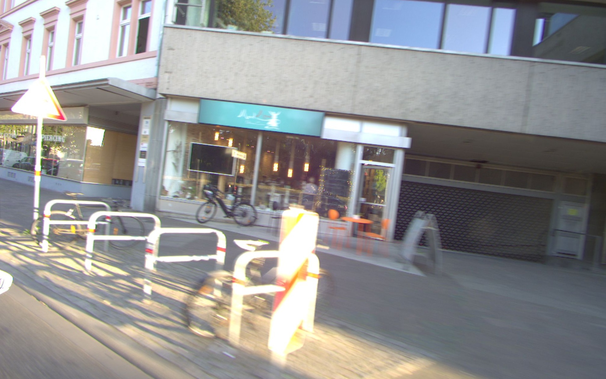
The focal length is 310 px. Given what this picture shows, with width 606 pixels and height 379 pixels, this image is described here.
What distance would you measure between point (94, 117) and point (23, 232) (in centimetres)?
767

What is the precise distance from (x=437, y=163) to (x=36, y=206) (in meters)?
13.6

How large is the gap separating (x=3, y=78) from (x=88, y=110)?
1111cm

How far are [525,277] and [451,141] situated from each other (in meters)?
4.77

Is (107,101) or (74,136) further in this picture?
(74,136)

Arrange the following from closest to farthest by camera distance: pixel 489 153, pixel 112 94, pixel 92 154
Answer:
pixel 112 94 → pixel 489 153 → pixel 92 154

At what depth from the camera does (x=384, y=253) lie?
764 cm

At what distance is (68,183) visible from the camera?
42.3ft

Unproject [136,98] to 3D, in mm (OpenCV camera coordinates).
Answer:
(-5394, -3071, 9988)

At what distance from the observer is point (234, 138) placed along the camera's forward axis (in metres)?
12.1

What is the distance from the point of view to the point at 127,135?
13.3m

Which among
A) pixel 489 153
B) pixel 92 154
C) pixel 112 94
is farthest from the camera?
pixel 92 154

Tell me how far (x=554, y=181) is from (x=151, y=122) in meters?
15.5

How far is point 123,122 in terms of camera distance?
13133 millimetres

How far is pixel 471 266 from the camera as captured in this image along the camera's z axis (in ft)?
24.2

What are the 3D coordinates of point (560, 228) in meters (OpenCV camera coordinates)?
(9.45, 1.07, 11.47)

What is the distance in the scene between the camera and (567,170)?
11.3 m

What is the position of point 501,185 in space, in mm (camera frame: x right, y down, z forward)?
(7360, -454, 11642)

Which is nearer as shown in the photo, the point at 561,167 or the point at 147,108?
the point at 147,108

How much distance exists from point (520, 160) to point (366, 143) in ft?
20.1

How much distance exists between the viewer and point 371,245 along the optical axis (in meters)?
8.54

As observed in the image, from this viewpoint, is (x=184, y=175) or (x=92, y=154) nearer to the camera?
(x=184, y=175)

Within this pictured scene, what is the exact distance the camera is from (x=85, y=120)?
12239 mm
